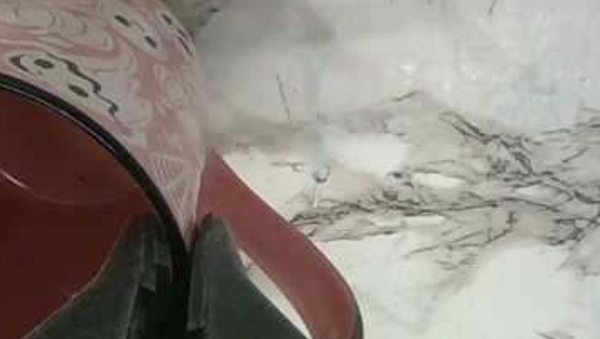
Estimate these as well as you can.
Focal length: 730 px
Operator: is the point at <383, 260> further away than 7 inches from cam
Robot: Yes.
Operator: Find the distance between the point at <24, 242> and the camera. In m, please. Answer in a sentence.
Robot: The point at <24, 242> appears at a camera distance of 0.191 meters.
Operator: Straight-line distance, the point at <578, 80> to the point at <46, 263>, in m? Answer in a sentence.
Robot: The segment joining the point at <578, 80> and the point at <46, 263> has a length of 0.192 meters.
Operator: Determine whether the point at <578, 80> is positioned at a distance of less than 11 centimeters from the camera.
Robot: No.
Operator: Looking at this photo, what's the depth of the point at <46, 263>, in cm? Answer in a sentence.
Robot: In this image, the depth of the point at <46, 263> is roughly 18.9 centimeters.
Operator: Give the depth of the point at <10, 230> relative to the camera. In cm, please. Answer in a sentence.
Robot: The range from the camera to the point at <10, 230> is 19.2 centimeters.
